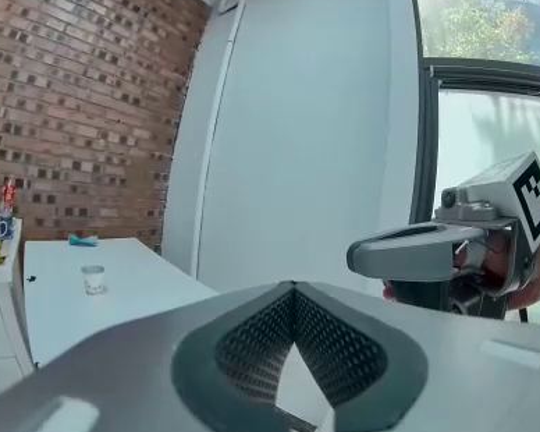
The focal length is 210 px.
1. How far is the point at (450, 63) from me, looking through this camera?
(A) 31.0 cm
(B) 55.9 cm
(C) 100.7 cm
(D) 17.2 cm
B
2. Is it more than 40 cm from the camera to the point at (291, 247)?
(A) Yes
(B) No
A
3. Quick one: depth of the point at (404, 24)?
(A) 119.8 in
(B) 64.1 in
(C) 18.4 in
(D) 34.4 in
C
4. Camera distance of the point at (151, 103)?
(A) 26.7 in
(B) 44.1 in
B
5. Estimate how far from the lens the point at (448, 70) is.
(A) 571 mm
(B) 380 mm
A
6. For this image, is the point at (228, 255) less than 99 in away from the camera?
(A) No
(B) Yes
B
